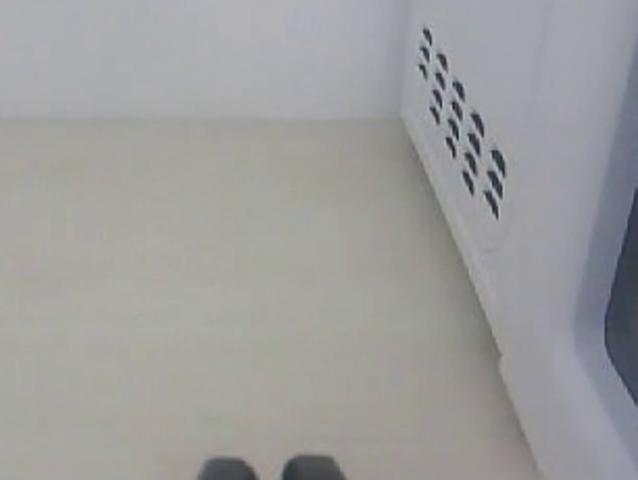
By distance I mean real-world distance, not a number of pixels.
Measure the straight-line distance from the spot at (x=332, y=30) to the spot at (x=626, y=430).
38.4cm
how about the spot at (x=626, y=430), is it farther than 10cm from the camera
yes
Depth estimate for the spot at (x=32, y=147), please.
63.1cm
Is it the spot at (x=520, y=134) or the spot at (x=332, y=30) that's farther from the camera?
the spot at (x=332, y=30)
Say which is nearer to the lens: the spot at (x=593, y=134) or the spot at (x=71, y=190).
the spot at (x=593, y=134)
